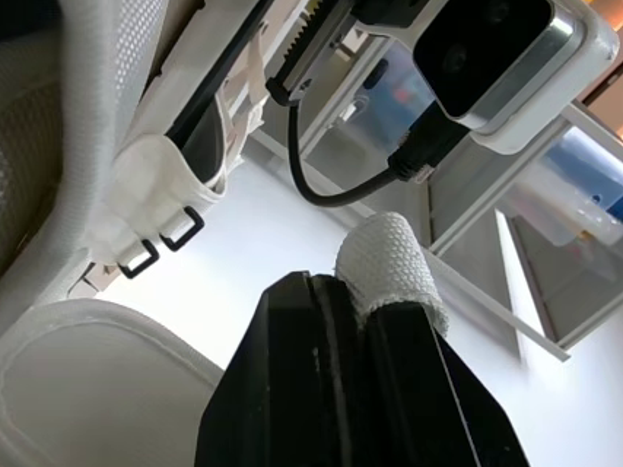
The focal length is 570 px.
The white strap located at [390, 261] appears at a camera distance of 0.09 m.
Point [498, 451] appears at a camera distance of 0.06 m.
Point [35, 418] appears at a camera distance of 0.09 m.
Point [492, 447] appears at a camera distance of 0.06 m.
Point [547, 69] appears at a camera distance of 0.16 m.
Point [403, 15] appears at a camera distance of 0.18 m.
